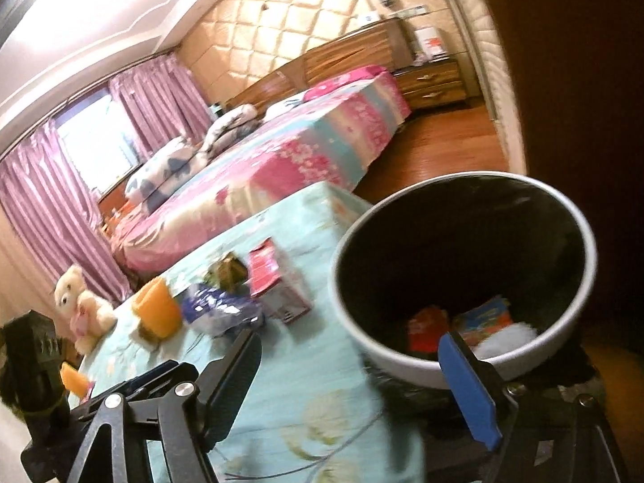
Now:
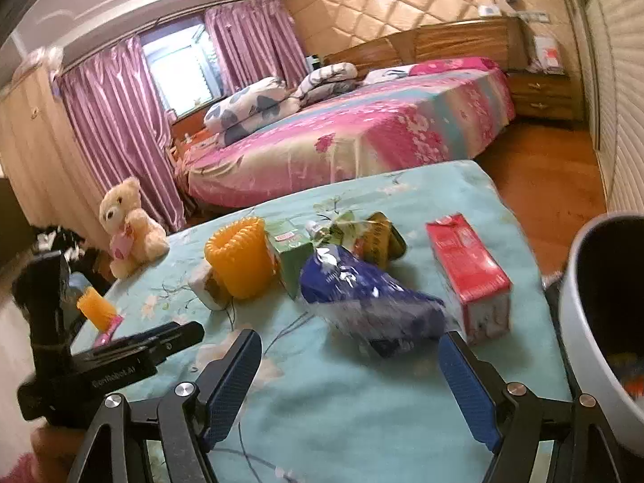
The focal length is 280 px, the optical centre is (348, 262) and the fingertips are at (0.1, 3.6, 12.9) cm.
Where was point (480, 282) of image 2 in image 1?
[264, 283]
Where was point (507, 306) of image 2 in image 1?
[296, 293]
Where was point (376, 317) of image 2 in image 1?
[217, 320]
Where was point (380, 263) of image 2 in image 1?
[229, 286]
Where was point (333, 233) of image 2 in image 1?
[211, 274]
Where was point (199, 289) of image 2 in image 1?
[138, 339]
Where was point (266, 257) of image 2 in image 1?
[172, 303]
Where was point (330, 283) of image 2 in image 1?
[193, 307]
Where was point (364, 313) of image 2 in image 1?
[212, 319]
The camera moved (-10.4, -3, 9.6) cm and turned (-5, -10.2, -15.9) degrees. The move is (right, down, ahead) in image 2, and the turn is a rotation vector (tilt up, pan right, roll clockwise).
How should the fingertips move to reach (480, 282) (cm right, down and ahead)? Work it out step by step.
In image 1: (264, 283)
Lens distortion: too large to triangulate
Depth by eye ≈ 14.5 cm
Right of the camera ≈ 7.4 cm
Down from the camera ≈ 1.1 cm
From the fingertips = (right, down, depth) − fingertips = (7.4, 1.1, 14.5) − (0.1, 3.6, 12.9) = (7.3, -2.5, 1.6) cm
Between the fingers? no
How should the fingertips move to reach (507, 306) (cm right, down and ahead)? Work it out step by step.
In image 1: (296, 293)
Lens distortion: too large to triangulate
Depth by eye ≈ 14.8 cm
Right of the camera ≈ 9.6 cm
Down from the camera ≈ 2.7 cm
From the fingertips = (right, down, depth) − fingertips = (9.6, 2.7, 14.8) − (0.1, 3.6, 12.9) = (9.5, -0.9, 1.9) cm
Between the fingers? no
